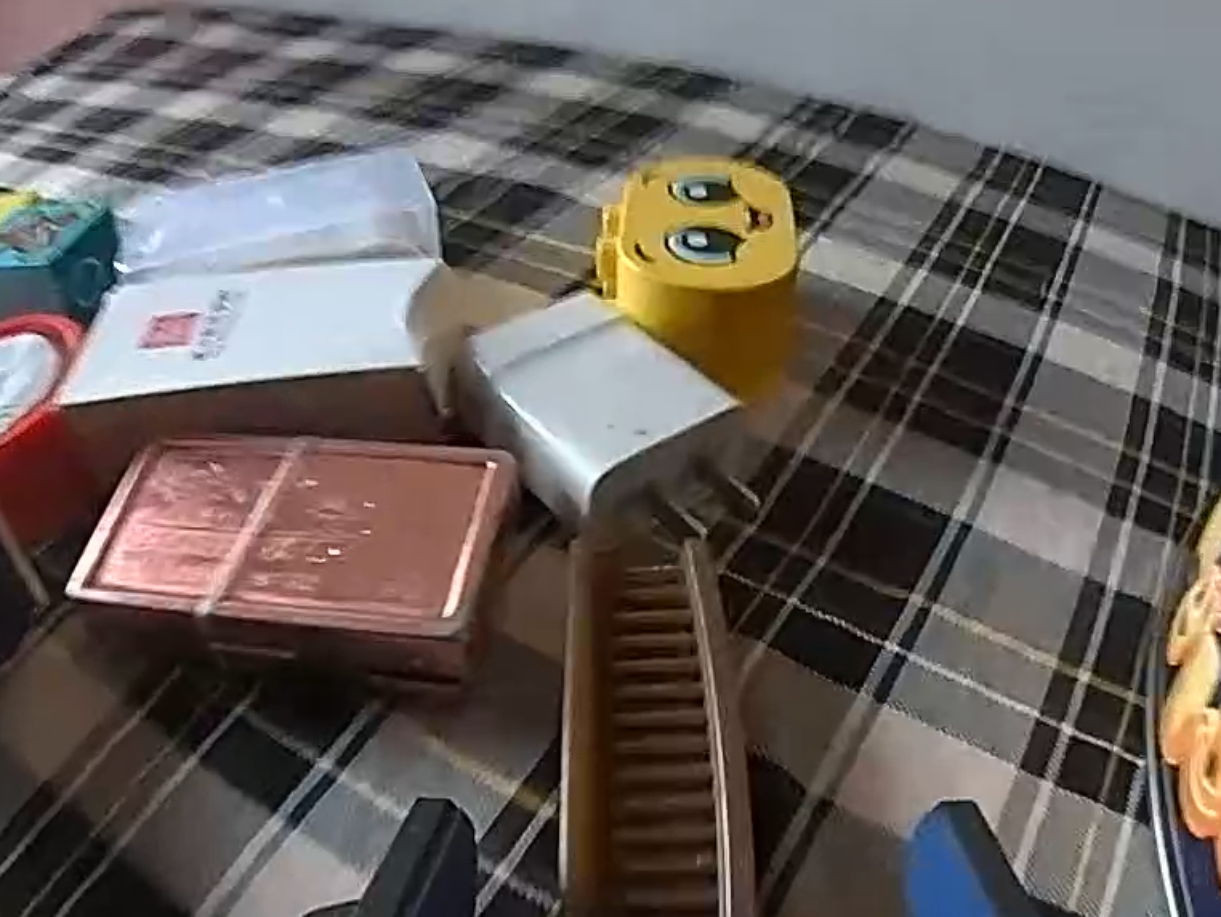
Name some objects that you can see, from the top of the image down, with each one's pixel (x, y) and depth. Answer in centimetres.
- clear plastic case: [375, 202], 21.9 cm
- yellow cartoon toy: [701, 254], 19.3 cm
- white cardboard box: [353, 350], 17.1 cm
- white power adapter: [603, 422], 17.2 cm
- pink rectangular box: [375, 558], 15.1 cm

